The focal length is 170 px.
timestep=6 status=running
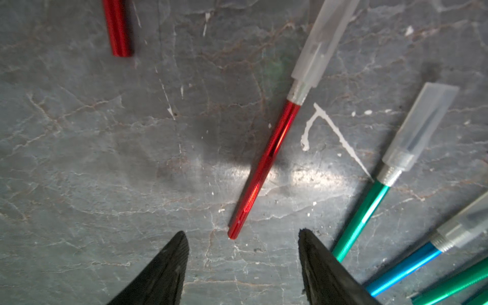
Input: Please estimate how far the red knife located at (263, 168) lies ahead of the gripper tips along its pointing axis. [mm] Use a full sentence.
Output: For the fingertips to be even with the red knife located at (263, 168), the arm must advance 17 millimeters.
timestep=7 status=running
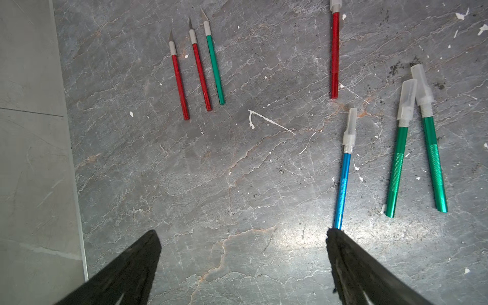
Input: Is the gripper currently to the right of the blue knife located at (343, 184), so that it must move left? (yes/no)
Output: No
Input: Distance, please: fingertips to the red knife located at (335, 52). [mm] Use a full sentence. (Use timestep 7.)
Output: The Euclidean distance from the gripper fingertips to the red knife located at (335, 52) is 217 millimeters.
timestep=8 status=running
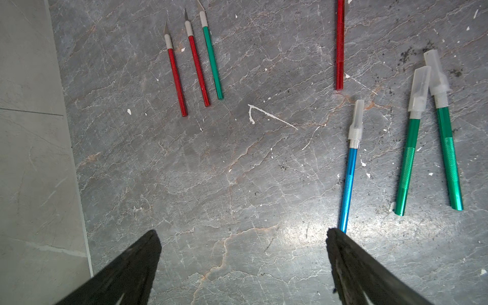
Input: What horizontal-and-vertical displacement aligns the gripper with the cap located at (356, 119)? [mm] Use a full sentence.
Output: The end effector points straight at the cap located at (356, 119) after shifting 121 millimeters right and 29 millimeters up.
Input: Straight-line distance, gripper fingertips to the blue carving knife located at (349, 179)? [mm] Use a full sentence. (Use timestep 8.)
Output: The gap between the jaw tips and the blue carving knife located at (349, 179) is about 149 millimeters.
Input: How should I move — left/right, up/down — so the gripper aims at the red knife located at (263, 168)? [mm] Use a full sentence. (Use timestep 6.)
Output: In the wrist camera view, aligning the jaws with the red knife located at (263, 168) takes a move of 11 millimeters right and 34 millimeters up.
